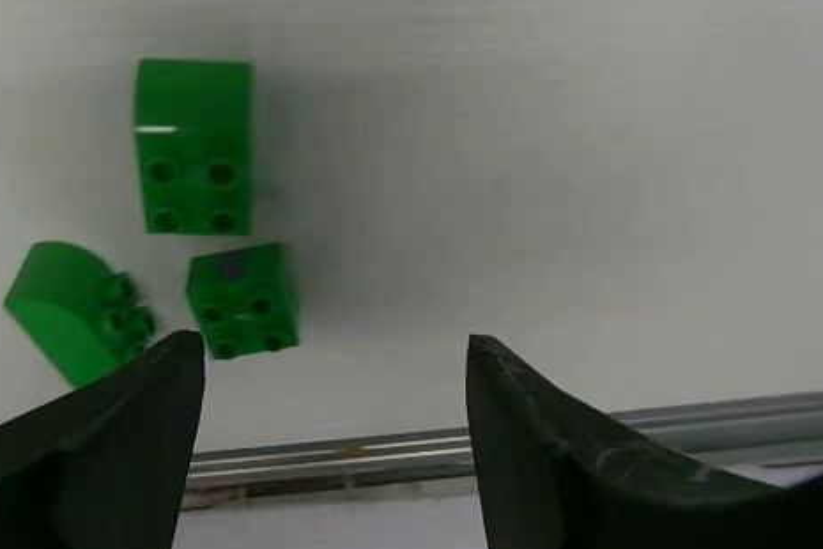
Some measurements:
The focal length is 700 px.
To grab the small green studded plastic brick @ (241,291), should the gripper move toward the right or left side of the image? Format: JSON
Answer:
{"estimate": "left"}
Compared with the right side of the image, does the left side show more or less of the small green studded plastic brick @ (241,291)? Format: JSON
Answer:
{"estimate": "more"}
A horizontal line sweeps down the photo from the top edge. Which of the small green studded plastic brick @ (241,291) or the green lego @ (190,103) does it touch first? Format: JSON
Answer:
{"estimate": "the green lego"}
